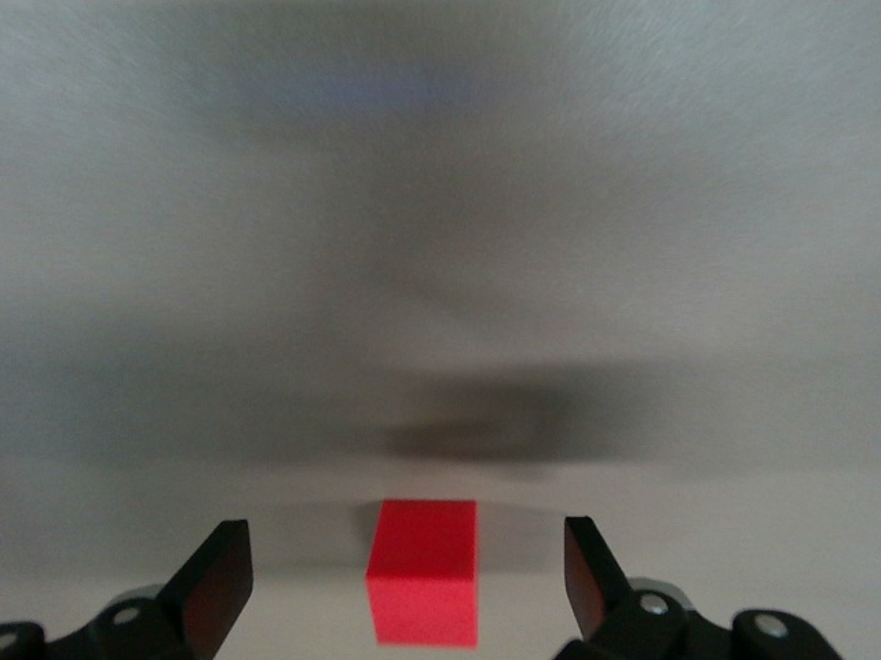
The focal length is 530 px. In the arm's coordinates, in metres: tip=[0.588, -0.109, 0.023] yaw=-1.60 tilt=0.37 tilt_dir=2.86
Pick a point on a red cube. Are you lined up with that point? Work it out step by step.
Red cube: at (423, 556)
Where the gripper would land: (421, 455)
Error right in the picture ≈ 0.003 m
Error up in the picture ≈ -0.023 m
Picture right, in the arm's axes = (cos(yaw), sin(yaw)) = (cos(-1.60), sin(-1.60)) = (-0.029, -1.000)
Picture up, in the arm's axes = (-sin(yaw), cos(yaw)) = (1.000, -0.029)
Move = error right · picture right + error up · picture up = 0.003 · (-0.029, -1.000) + (-0.023) · (1.000, -0.029) = (-0.023, -0.002) m
Target = tip + move = (0.588, -0.109) + (-0.023, -0.002) = (0.565, -0.111) m
Distance to move = √((-0.023)² + (-0.002)²) = 0.023 m
Lined up (within 0.02 m)? 0.023 ≥ 0.02, so no
